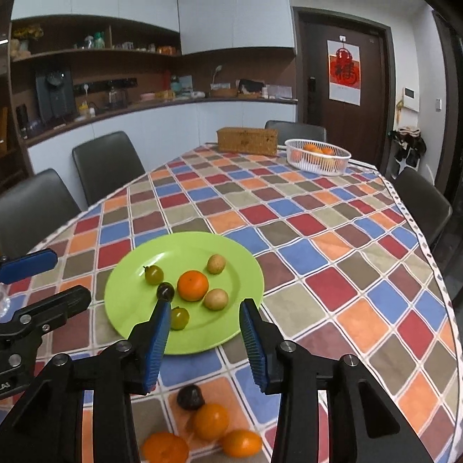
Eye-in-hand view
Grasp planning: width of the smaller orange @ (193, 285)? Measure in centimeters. 3.9
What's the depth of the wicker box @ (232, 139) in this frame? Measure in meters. 0.841
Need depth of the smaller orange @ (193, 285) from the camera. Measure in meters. 0.267
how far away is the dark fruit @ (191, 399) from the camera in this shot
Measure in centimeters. 16.8
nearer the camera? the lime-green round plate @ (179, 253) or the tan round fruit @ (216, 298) tan round fruit
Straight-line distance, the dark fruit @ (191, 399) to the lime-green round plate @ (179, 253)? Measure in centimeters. 23.2
